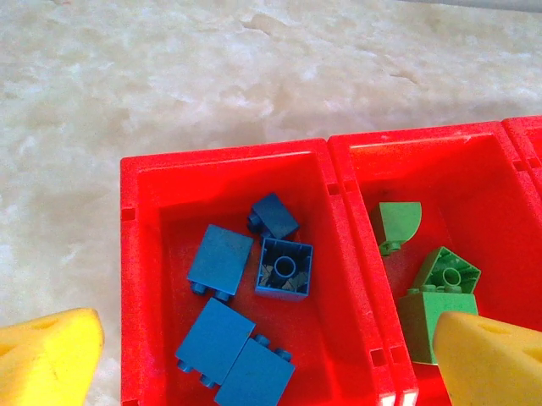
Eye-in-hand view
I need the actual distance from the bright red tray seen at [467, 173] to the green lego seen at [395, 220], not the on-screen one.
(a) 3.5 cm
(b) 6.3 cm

b

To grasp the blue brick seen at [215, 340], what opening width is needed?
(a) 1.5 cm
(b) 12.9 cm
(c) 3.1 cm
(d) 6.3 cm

c

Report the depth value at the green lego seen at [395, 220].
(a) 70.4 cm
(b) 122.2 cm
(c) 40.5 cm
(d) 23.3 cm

d

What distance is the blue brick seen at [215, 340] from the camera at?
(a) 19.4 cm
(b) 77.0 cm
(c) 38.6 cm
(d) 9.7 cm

a

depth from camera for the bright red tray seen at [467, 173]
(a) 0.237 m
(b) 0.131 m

a

